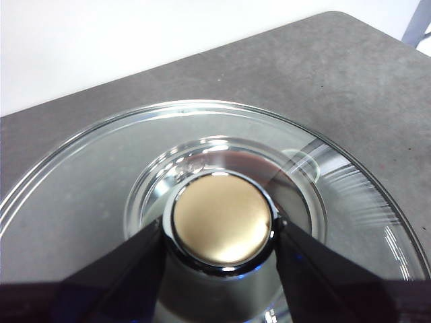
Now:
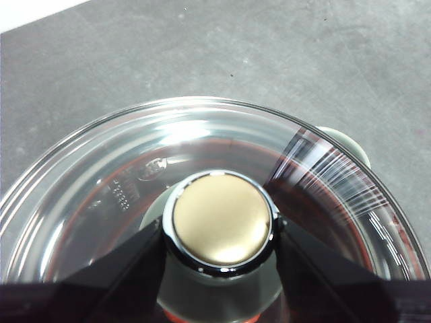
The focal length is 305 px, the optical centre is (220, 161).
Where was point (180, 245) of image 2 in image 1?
moved
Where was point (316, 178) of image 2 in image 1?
[284, 169]
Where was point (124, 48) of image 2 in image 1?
[180, 99]
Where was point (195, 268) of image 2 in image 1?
moved
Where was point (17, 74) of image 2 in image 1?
[110, 111]
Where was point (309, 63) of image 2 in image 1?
[306, 115]
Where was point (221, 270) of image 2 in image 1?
moved
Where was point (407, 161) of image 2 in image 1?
hidden
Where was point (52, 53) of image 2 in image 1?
[132, 100]
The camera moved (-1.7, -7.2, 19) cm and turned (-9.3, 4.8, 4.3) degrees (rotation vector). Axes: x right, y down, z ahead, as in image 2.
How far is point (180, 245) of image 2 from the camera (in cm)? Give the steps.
Same point in image 1: it moved, so can't triangulate
Estimated depth ≈ 11.2 cm
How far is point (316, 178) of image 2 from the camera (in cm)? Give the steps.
Same point in image 1: (284, 169)
Lens distortion: small
Corrected for the turn = (284, 169) rotated by (9.3, -4.8, -4.3) degrees = (257, 116)
Disparity in y = 116 − 178 = -62 px
Pixels from centre = 116 − 161 = -45 px
Depth = (focal length × move down − pixels from centre × move ahead) ÷ disparity = (305 × (-7.2) − (-45) × 19) ÷ (-62) = (-2196 − (-855)) ÷ (-62) = -1341 ÷ (-62) = 21.6 cm
